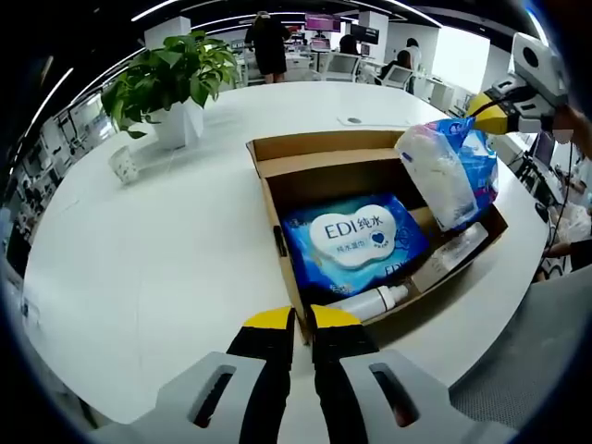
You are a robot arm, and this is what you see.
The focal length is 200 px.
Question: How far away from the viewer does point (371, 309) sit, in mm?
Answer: 167 mm.

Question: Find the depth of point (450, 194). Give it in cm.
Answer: 12.8 cm.

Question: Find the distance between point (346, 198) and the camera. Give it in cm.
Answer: 24.3 cm.

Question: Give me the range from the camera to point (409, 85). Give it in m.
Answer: 2.627 m.

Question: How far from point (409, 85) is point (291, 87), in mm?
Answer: 3404 mm.

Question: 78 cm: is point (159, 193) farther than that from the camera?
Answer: No.

